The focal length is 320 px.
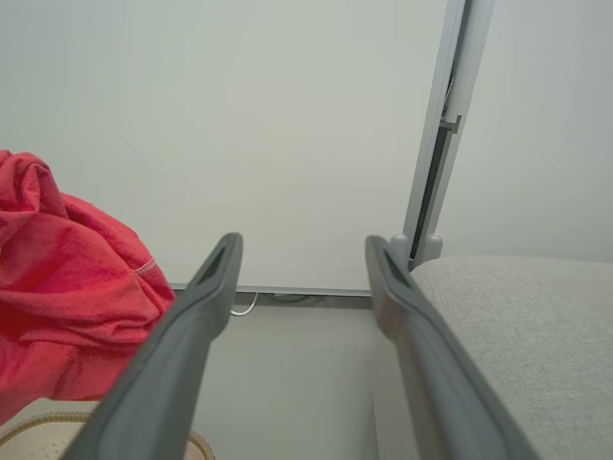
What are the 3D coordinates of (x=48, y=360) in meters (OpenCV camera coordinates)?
(-0.156, 0.079, 0.184)

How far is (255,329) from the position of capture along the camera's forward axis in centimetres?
76.4

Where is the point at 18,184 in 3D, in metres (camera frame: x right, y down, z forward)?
(-0.167, -0.026, 0.175)

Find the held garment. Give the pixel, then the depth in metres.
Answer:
(29, 275), 0.179 metres

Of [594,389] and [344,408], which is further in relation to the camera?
[344,408]

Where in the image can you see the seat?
(570,333)

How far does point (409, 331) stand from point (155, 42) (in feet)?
2.16

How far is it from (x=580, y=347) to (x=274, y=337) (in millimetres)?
596

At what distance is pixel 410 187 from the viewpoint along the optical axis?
662 millimetres

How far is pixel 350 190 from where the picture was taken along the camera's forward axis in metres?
0.67

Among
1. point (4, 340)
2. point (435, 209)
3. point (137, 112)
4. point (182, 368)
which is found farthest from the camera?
point (435, 209)

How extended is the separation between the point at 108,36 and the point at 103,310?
1.869 feet

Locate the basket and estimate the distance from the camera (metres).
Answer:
[47, 421], 0.398 metres

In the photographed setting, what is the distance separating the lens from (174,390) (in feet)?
0.20

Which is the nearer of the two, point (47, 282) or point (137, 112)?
point (47, 282)

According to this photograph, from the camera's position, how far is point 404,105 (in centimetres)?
58.6

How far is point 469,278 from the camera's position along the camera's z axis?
38.7cm

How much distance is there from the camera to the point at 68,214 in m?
0.20

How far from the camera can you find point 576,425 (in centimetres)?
21.2

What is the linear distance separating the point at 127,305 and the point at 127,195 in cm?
56.2
